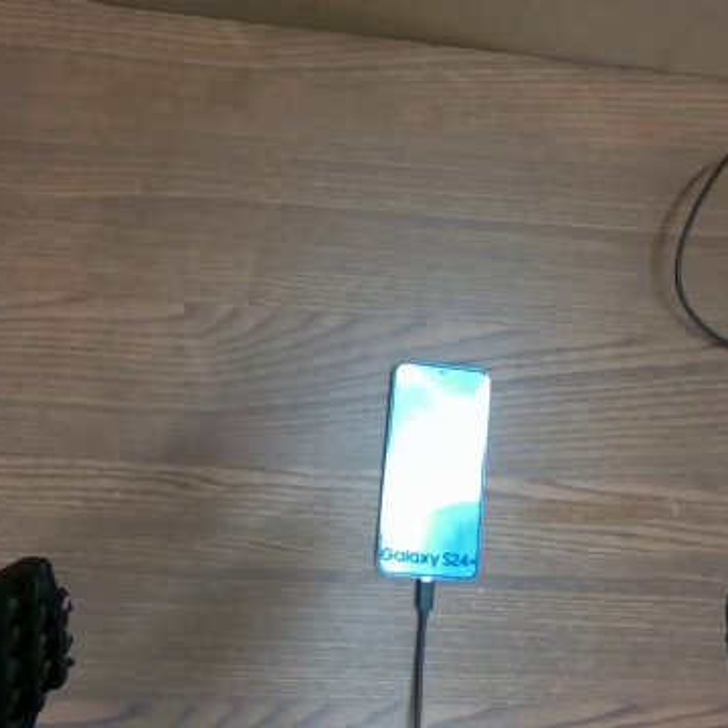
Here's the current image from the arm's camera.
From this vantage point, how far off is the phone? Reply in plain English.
Looking through the camera, the phone is about 0.495 metres away.
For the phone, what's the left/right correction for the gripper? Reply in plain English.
The side offset from the fingertips to the phone works out to 0.040 metres to the right.
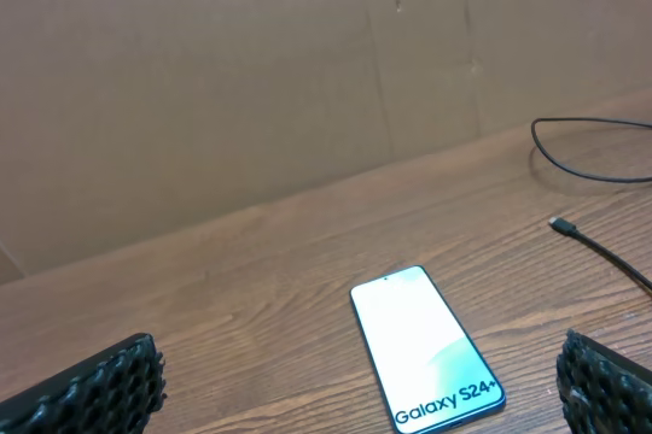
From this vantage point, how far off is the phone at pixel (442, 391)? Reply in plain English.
Looking through the camera, the phone is about 0.261 metres away.
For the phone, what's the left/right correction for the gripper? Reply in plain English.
The side offset from the fingertips to the phone works out to 0.063 metres to the right.
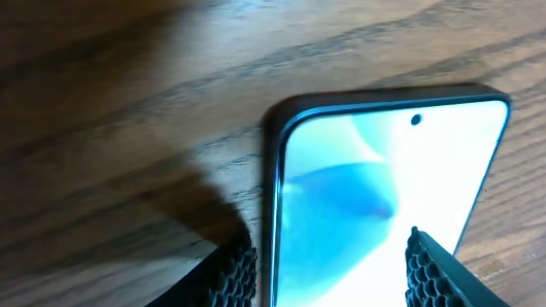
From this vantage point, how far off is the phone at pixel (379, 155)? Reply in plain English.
Looking through the camera, the phone is about 0.089 metres away.
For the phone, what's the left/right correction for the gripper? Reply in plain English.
The side offset from the fingertips to the phone works out to 0.017 metres to the right.
